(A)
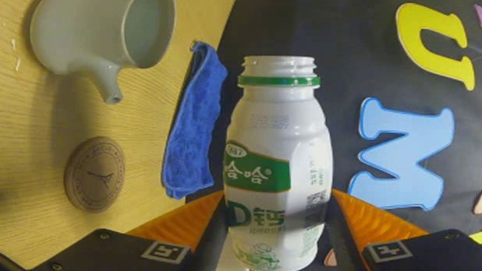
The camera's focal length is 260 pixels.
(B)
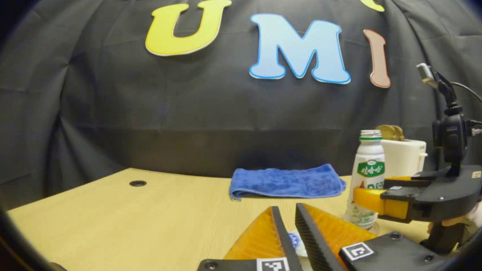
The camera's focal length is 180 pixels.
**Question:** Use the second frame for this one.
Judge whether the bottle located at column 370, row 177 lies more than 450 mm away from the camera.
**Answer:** Nope.

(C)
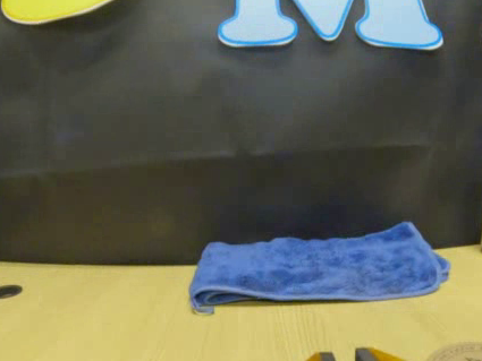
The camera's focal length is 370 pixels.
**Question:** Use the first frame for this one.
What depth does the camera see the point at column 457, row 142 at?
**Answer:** The camera is 508 mm from the point at column 457, row 142.

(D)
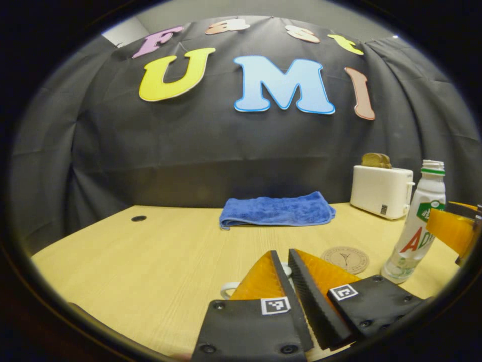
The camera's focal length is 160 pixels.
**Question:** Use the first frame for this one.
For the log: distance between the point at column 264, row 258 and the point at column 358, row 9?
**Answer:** Best guess: 785 mm.

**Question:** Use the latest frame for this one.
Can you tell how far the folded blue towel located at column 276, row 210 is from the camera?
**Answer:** It's roughly 475 mm from the lens.

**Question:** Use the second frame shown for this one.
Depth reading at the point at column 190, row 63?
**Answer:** The camera is 602 mm from the point at column 190, row 63.

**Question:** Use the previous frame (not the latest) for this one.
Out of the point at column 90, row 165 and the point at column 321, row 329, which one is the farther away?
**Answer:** the point at column 90, row 165

